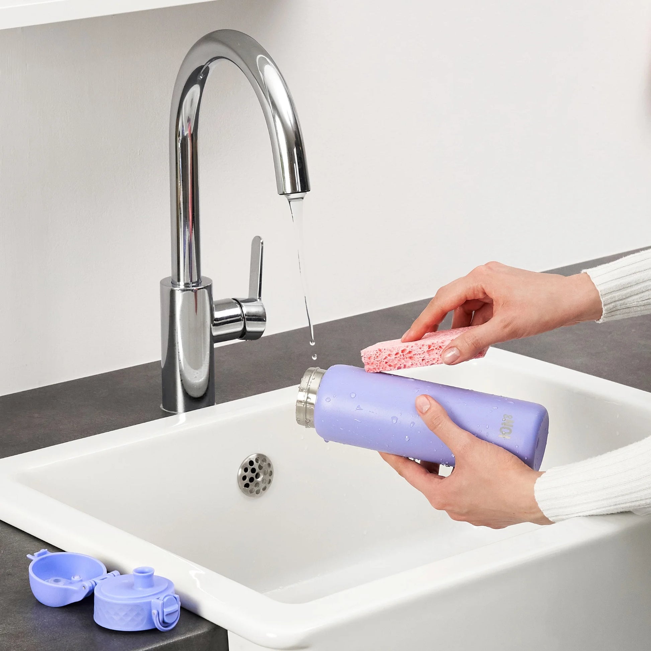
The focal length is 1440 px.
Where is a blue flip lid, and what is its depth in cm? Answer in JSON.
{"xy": [113, 593], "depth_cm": 106.2}
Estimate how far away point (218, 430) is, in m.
1.45
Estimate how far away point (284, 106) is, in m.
1.30
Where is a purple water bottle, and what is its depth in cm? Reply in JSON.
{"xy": [399, 419], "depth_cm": 121.5}
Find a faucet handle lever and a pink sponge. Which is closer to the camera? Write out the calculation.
Faucet handle lever: at (254, 295), depth ≈ 150.5 cm
Pink sponge: at (410, 351), depth ≈ 127.0 cm
Compare the depths: 127.0 < 150.5
Closer: pink sponge
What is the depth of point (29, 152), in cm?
152.4
